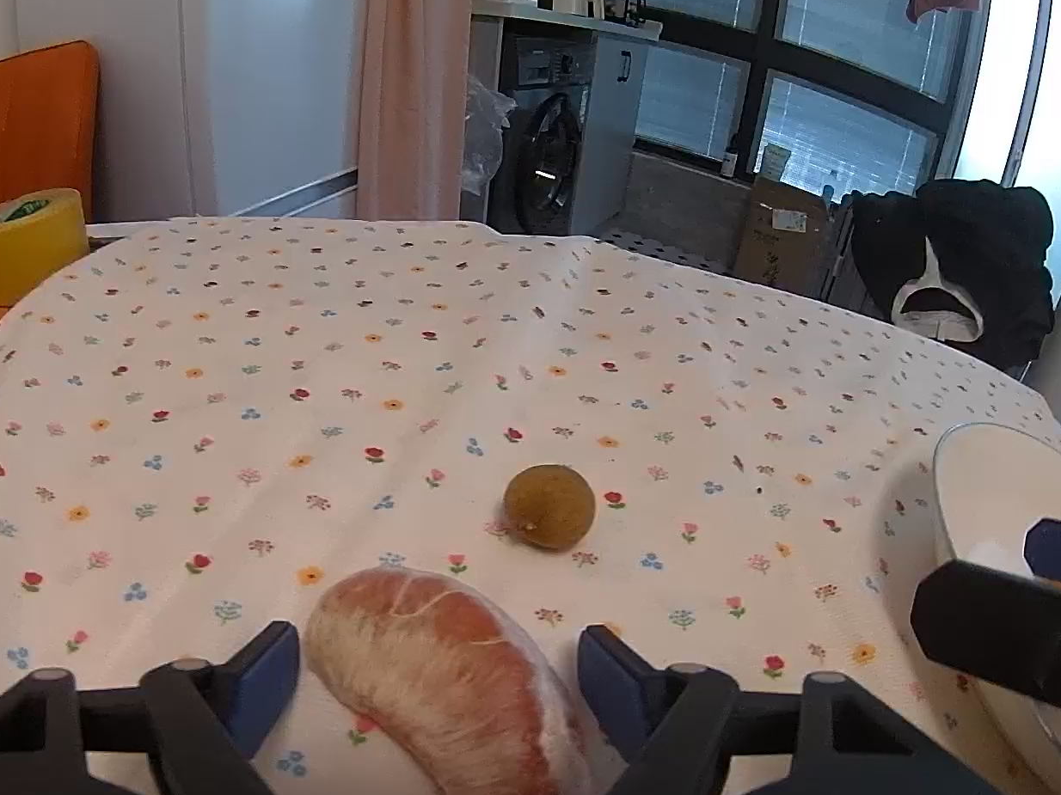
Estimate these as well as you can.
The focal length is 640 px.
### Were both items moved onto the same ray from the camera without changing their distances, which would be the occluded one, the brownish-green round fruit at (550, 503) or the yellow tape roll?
the yellow tape roll

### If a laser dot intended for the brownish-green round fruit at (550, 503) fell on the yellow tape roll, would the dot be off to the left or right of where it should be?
left

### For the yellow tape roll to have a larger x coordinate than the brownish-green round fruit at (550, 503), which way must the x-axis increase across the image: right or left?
left

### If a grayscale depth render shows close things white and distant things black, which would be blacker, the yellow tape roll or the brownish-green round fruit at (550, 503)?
the yellow tape roll

